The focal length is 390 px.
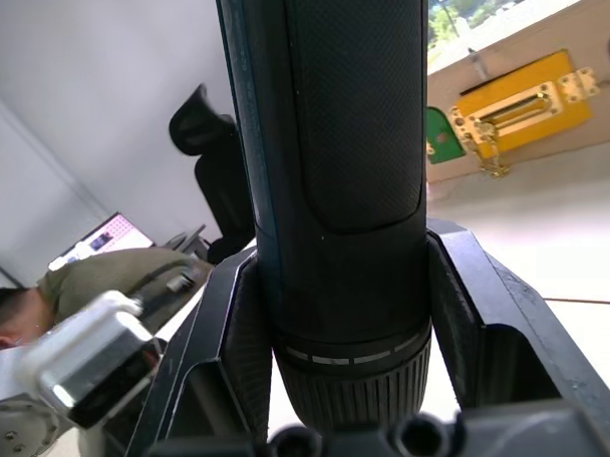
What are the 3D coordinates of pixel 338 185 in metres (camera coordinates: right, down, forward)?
(0.006, -0.007, 0.067)

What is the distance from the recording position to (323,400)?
0.084 meters

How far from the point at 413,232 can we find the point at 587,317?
7.95 inches

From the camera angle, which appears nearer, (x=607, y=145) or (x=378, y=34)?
(x=378, y=34)

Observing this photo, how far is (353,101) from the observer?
0.205ft

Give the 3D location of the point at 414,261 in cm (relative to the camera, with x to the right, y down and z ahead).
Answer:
(2.1, 0.6, 7.7)

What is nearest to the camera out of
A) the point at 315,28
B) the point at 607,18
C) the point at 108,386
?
the point at 315,28

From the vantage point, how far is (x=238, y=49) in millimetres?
63

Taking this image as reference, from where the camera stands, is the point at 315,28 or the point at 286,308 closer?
the point at 315,28

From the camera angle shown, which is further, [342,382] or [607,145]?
[607,145]

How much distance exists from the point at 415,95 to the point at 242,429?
6.4cm

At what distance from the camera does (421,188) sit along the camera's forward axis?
0.073 metres

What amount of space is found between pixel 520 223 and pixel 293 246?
0.295m

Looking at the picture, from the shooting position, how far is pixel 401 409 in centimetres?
8.8

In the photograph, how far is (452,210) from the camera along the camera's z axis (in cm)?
37.8

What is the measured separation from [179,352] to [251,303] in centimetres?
1.9

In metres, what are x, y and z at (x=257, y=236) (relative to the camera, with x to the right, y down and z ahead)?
(-0.009, 0.002, 0.079)

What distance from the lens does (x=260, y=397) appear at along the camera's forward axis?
75 mm

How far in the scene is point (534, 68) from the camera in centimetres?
31.8

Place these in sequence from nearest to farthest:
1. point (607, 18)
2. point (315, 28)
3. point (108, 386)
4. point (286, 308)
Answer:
point (315, 28) → point (286, 308) → point (108, 386) → point (607, 18)

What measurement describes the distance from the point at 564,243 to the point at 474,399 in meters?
0.257

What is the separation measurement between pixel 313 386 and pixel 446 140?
0.372 metres

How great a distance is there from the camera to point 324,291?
0.074m
